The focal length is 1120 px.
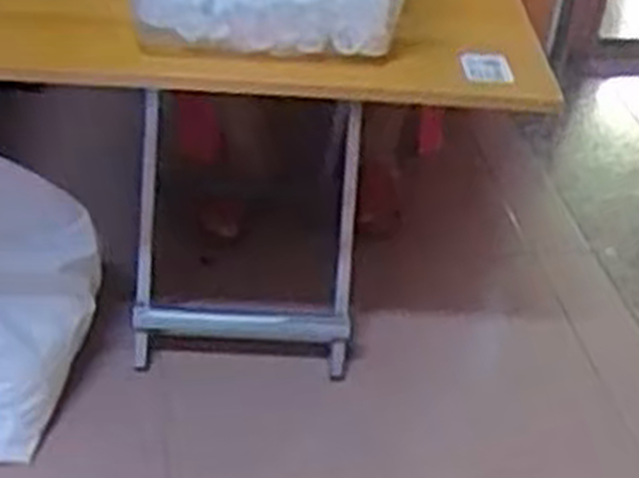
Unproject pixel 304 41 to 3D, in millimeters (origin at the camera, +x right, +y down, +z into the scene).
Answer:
(-16, -198, 1127)

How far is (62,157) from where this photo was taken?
1.401 meters

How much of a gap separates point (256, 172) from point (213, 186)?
67 millimetres

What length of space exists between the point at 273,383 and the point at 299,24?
558mm

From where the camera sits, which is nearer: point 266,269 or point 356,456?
point 356,456

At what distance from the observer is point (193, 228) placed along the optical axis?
5.389 feet

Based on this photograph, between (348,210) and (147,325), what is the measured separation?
0.306 m

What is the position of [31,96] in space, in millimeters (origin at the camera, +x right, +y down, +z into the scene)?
(-348, -173, 1339)

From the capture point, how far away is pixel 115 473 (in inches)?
49.13

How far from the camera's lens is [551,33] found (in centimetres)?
244.4

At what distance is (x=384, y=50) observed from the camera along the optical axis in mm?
1147

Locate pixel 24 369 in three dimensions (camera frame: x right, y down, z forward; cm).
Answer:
(-34.3, 15.2, 128.1)

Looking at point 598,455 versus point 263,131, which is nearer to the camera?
point 598,455

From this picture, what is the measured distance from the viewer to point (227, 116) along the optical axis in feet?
5.184

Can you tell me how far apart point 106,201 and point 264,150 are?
0.873 ft

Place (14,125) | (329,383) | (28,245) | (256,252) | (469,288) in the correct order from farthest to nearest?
(469,288), (256,252), (329,383), (14,125), (28,245)

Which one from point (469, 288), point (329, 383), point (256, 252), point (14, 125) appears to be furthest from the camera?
point (469, 288)

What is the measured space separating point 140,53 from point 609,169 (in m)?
1.092

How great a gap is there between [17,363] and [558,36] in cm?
156.0

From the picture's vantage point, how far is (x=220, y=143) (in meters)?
1.623

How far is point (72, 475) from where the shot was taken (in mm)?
1258

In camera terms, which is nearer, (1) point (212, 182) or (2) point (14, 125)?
(2) point (14, 125)

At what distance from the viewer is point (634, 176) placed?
196.7cm
